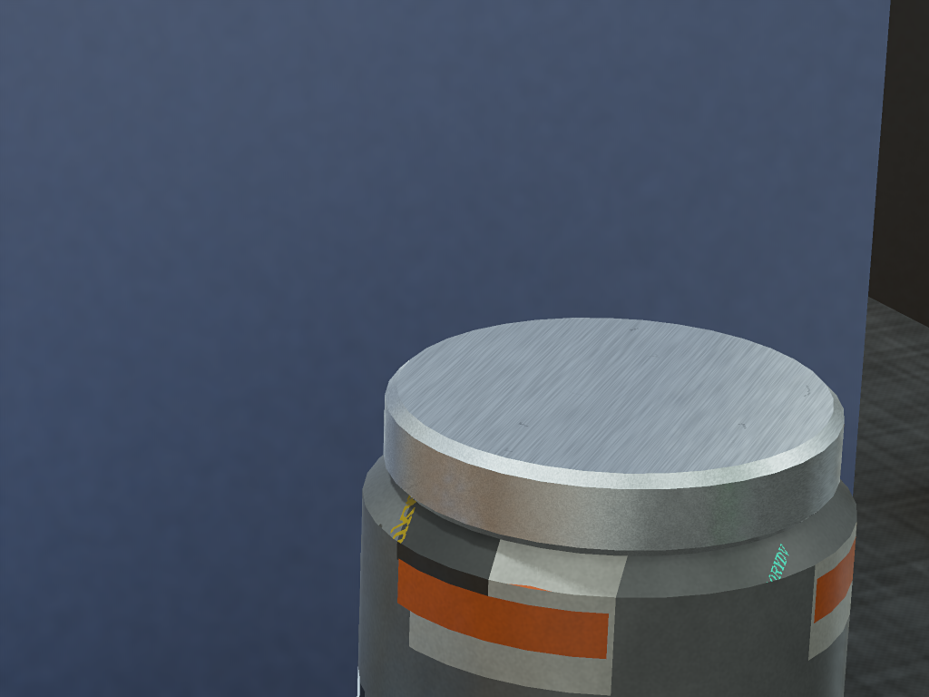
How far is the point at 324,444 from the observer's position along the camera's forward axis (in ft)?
2.550

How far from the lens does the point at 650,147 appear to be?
0.774 m

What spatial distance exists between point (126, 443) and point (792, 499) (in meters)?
0.203

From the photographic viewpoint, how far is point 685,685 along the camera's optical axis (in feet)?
1.978

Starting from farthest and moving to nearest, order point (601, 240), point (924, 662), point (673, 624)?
point (924, 662) → point (601, 240) → point (673, 624)

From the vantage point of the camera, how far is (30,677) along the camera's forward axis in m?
0.777

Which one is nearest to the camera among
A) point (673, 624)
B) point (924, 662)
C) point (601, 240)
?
point (673, 624)

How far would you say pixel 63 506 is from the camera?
0.765 metres

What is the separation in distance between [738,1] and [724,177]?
0.039 meters

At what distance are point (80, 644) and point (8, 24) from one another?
0.140 m

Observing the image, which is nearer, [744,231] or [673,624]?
[673,624]

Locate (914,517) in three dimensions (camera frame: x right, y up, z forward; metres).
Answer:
(0.122, -0.046, 0.971)

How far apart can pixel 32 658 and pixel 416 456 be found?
191 millimetres

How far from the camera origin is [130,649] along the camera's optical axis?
781mm

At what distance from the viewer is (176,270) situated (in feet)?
2.474

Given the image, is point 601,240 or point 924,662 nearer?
point 601,240

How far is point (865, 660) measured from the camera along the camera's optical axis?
2.899 feet

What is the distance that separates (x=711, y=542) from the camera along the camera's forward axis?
1.965ft

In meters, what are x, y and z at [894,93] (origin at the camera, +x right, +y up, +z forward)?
(0.182, 0.108, 1.518)

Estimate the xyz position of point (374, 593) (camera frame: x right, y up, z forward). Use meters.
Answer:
(-0.016, -0.043, 0.626)

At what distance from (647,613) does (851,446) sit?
0.225 m

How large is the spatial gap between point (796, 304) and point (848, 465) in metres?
0.043

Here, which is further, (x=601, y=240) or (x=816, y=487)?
(x=601, y=240)
